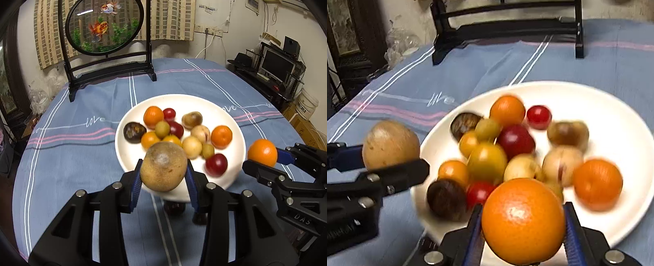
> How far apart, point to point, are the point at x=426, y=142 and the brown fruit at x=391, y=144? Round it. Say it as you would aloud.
fourteen centimetres
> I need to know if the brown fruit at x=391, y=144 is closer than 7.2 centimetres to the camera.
no
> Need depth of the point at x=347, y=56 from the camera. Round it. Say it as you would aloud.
one hundred sixty centimetres
